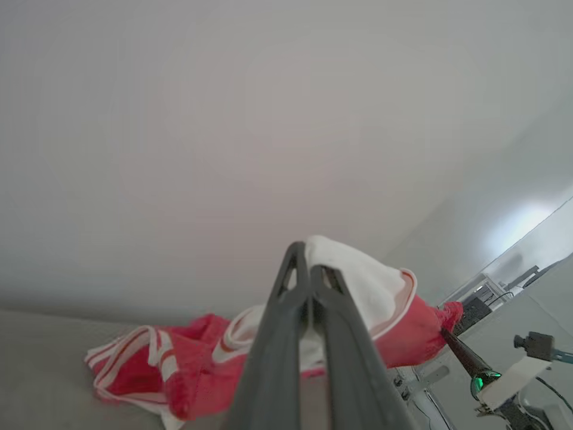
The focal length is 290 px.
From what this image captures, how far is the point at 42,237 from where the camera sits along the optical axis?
1.053 ft

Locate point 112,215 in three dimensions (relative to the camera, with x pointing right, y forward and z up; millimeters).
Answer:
(-189, 334, -1)

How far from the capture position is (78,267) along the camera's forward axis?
14.15 inches

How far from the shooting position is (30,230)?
1.022ft

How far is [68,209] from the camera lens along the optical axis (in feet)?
1.026

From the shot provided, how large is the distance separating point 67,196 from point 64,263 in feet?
0.300

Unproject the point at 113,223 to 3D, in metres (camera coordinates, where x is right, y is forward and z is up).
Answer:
(-0.191, 0.340, -0.009)

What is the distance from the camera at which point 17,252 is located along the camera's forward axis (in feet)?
1.049

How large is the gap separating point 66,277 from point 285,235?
275 millimetres

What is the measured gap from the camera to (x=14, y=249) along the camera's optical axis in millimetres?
316

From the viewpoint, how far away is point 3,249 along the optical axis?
12.32 inches

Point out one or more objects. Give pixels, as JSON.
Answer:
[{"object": "garment", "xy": [412, 338]}]

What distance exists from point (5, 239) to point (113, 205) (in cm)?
10.6

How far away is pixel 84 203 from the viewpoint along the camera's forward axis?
0.315 m
